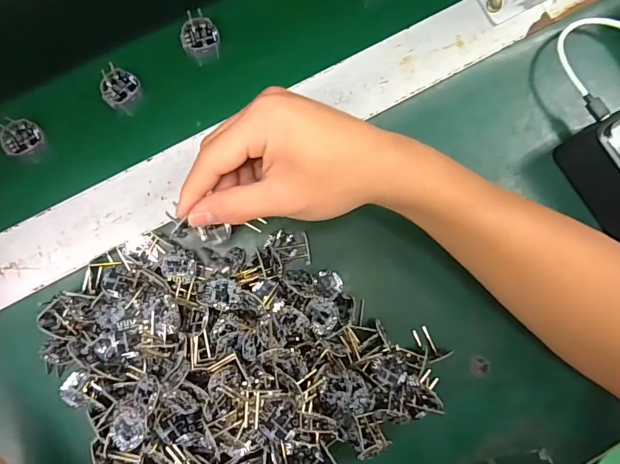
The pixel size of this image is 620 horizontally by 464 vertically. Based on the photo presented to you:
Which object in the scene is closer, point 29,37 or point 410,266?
point 410,266

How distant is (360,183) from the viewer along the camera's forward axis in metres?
0.240

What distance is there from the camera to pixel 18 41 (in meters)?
0.671

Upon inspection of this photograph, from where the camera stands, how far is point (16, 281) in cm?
29.7

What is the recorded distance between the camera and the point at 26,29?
67.4 cm

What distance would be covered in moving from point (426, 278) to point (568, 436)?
151 mm

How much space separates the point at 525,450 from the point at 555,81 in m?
0.276

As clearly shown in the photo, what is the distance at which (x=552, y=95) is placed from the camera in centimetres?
35.1

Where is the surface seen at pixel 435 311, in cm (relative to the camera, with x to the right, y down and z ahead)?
(9.1, 5.8, 32.2)

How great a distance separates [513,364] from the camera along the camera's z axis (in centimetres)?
32.1

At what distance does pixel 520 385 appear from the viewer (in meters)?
0.321

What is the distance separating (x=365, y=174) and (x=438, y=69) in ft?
0.510

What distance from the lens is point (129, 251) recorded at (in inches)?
12.03

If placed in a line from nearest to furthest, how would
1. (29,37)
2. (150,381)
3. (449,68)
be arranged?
(150,381)
(449,68)
(29,37)

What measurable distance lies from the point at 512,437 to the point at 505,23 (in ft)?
1.030

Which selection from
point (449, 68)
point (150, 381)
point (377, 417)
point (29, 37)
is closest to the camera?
point (150, 381)

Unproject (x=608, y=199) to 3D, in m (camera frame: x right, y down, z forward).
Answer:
(0.211, -0.023, 0.320)

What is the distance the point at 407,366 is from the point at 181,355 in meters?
0.156

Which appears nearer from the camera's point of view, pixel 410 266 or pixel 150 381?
pixel 150 381

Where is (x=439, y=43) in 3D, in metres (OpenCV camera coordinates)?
(0.100, -0.148, 0.347)

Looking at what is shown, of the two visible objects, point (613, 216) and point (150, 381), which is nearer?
point (150, 381)

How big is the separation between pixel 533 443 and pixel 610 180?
194mm

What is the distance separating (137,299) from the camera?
28.6cm
